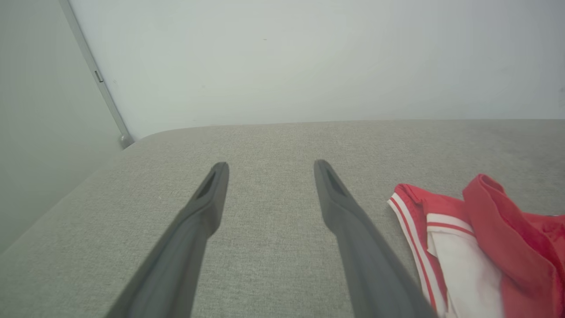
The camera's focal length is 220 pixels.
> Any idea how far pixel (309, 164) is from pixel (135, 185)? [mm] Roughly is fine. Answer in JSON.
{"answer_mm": 267}
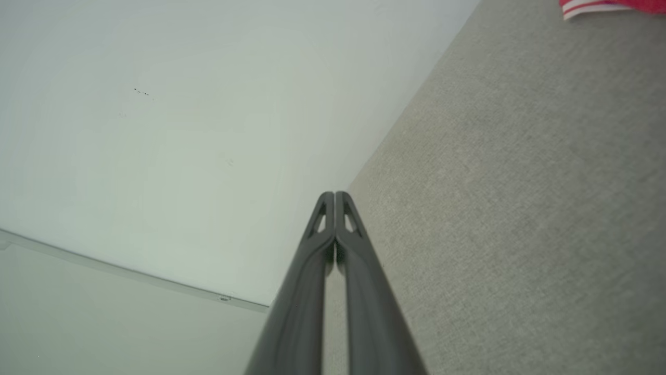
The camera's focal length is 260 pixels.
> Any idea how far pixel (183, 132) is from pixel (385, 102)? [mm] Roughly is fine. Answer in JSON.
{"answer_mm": 503}
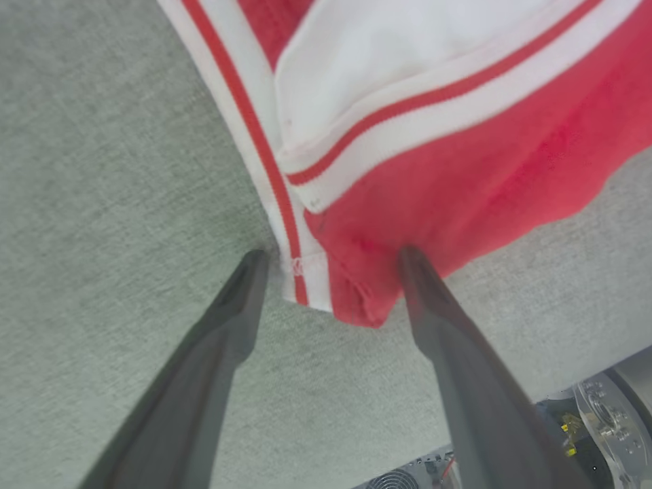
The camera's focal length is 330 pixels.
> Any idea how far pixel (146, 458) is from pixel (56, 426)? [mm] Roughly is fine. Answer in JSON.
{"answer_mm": 118}
